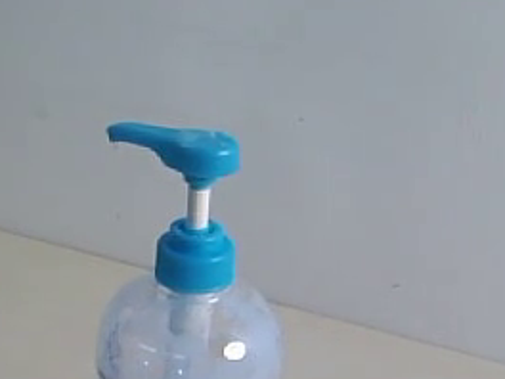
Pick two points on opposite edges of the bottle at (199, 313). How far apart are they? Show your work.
True size ≈ 7.8 cm
Endpoints: (108, 309), (276, 317)
Apparent size = sqrt((276 - 108)^2 + (317 - 309)^2) = 168 px
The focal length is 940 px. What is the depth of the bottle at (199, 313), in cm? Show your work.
Depth = focal length * true size / apparent size = 940 * 7.8 / 168 = 43.6 cm
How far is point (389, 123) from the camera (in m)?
0.698
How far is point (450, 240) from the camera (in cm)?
71.5
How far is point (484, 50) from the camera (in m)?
0.647
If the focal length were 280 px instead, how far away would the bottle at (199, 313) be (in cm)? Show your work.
Depth = focal length * true size / apparent size = 280 * 7.8 / 168 = 13.0 cm
